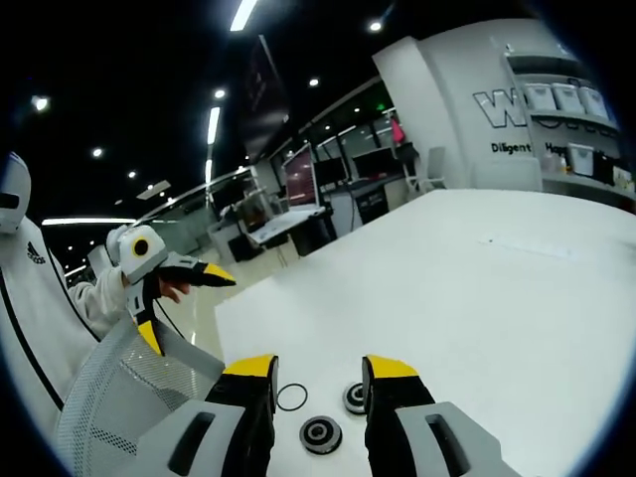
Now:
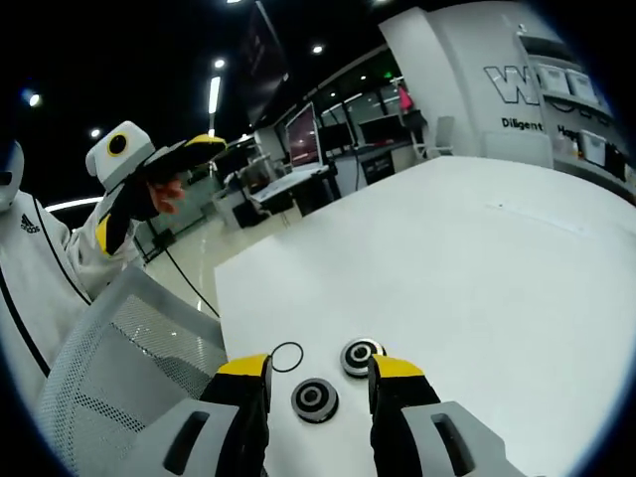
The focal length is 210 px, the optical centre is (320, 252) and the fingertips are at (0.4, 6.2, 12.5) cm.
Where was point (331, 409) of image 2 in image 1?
[335, 442]
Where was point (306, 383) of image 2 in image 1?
[312, 420]
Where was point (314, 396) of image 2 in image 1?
[320, 431]
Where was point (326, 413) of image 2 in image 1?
[331, 446]
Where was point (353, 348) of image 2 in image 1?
[353, 389]
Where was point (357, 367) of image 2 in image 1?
[358, 405]
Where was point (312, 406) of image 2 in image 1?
[318, 440]
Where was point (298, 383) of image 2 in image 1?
[305, 420]
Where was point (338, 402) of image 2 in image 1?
[342, 436]
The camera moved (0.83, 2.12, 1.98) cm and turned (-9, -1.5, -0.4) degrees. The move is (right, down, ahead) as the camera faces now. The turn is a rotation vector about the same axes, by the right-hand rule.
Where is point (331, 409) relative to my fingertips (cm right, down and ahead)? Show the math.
Same point in image 1: (335, 442)
Lens distortion: too large to triangulate
Estimated depth ~ 14.1 cm
Right of the camera ~ 0.9 cm
Down from the camera ~ 13.3 cm
Offset = (right, down, depth) - fingertips = (0.9, 13.3, 14.1) - (0.4, 6.2, 12.5) = (0.5, 7.1, 1.6) cm
Between the fingers? no
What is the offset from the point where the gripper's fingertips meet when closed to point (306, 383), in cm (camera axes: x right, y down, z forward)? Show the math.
Same point in image 1: (312, 420)
Lens distortion: too large to triangulate
Estimated depth ~ 16.7 cm
Right of the camera ~ -1.3 cm
Down from the camera ~ 12.1 cm
Offset = (right, down, depth) - fingertips = (-1.3, 12.1, 16.7) - (0.4, 6.2, 12.5) = (-1.7, 5.9, 4.2) cm
Between the fingers? no
